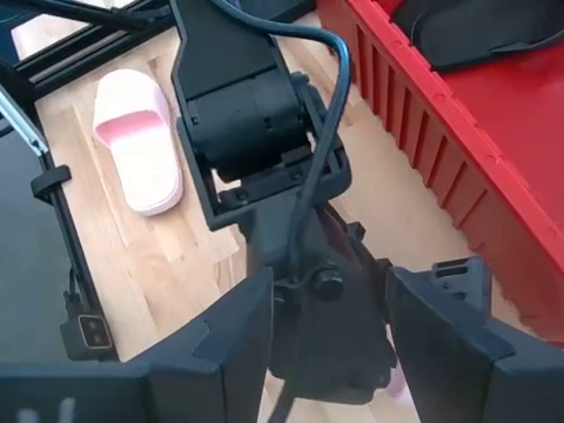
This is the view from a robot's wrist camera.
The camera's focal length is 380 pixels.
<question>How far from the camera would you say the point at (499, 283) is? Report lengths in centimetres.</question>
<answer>The depth is 42.8 cm.</answer>
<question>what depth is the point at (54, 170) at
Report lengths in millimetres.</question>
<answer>It's roughly 596 mm from the lens.</answer>
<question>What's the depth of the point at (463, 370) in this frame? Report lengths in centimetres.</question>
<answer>6.6 cm.</answer>
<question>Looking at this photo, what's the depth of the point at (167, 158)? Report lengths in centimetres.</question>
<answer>54.6 cm.</answer>
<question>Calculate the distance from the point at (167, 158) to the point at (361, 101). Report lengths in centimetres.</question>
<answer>~28.7 cm</answer>
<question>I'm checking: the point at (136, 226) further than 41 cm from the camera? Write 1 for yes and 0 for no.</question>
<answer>1</answer>
